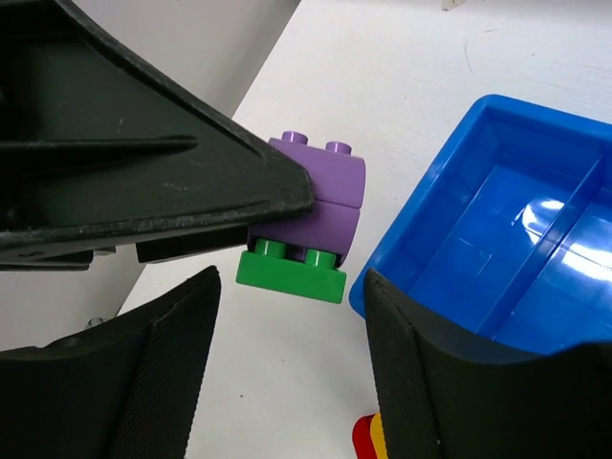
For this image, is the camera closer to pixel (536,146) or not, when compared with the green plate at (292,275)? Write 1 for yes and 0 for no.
0
